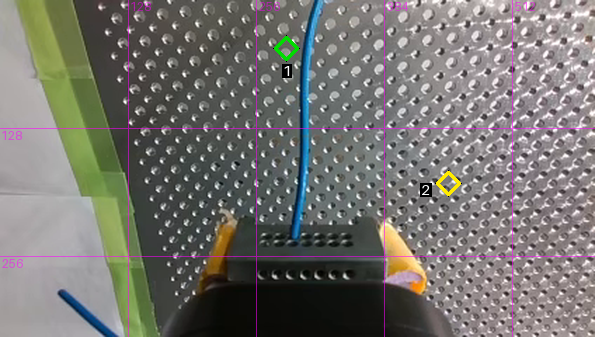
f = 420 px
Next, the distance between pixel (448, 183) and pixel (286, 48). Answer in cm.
19.9 cm

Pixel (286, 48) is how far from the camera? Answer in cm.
36.4 cm

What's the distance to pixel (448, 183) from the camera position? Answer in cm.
40.9 cm

